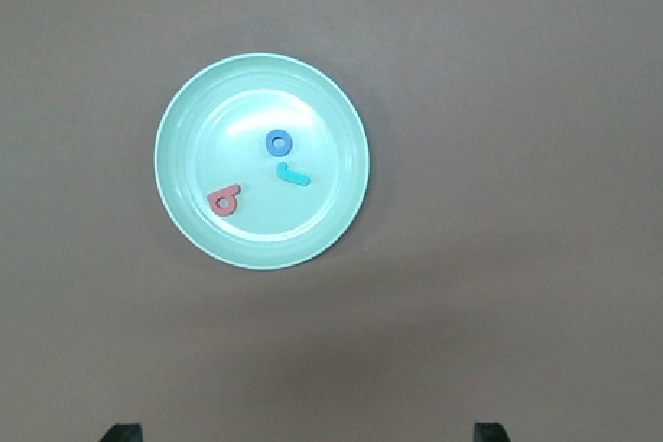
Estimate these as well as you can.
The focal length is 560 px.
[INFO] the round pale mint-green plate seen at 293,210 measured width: 19.8 centimetres.
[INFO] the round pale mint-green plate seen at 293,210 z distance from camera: 53.8 centimetres.
